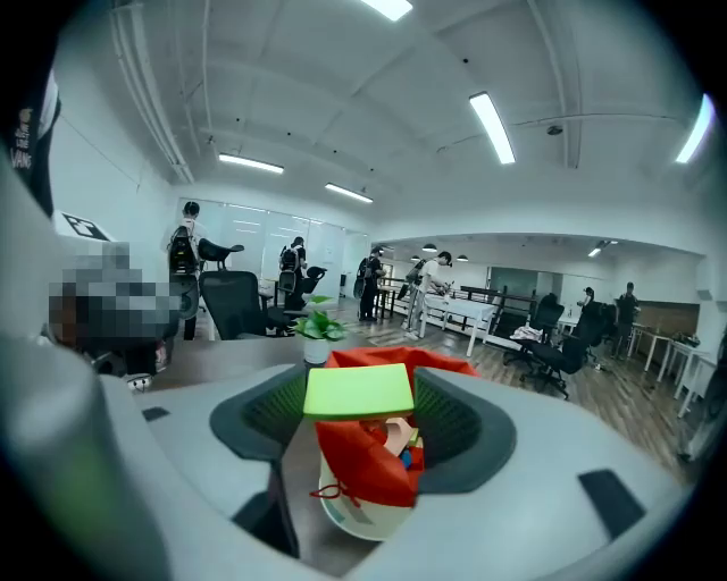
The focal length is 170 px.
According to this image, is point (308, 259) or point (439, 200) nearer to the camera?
point (439, 200)

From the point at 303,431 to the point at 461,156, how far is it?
408.5 cm

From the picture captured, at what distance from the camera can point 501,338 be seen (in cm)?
273.3

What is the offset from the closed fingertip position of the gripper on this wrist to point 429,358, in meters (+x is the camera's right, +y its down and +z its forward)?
(0.093, 0.041, 0.092)

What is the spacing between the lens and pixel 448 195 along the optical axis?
11.401 feet

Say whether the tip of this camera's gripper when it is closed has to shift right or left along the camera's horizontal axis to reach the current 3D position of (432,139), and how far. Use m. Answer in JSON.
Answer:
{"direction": "right", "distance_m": 1.257}

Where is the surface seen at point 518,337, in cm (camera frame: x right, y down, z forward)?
(214.0, 72.9, 179.9)

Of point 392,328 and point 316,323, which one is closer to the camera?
point 316,323

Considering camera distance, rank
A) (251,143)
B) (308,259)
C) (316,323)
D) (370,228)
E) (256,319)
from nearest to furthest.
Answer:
1. (316,323)
2. (256,319)
3. (251,143)
4. (308,259)
5. (370,228)

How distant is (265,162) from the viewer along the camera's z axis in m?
2.446

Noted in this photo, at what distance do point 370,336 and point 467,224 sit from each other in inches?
118.45

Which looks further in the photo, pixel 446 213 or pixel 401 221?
pixel 401 221

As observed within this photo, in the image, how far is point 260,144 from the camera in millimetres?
2654

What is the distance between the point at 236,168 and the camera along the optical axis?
9.998ft

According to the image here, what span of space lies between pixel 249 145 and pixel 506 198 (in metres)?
5.275

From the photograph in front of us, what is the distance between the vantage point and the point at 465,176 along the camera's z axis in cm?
308.1

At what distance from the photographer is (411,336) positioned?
2894mm

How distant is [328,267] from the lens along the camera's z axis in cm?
483.7

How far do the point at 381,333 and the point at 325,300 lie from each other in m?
2.606

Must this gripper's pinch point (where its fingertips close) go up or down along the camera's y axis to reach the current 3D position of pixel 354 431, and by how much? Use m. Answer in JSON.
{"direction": "down", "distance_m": 0.061}

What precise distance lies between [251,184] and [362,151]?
273.6 cm

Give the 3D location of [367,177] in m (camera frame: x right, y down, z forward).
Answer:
(0.133, -2.659, 3.844)

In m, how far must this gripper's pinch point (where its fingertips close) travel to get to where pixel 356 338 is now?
0.748

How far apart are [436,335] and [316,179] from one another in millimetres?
4879

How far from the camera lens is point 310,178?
415.6cm

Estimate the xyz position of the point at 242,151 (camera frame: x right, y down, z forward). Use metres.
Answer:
(-2.643, -2.946, 2.734)

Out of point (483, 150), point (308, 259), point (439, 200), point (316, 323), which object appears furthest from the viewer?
point (308, 259)
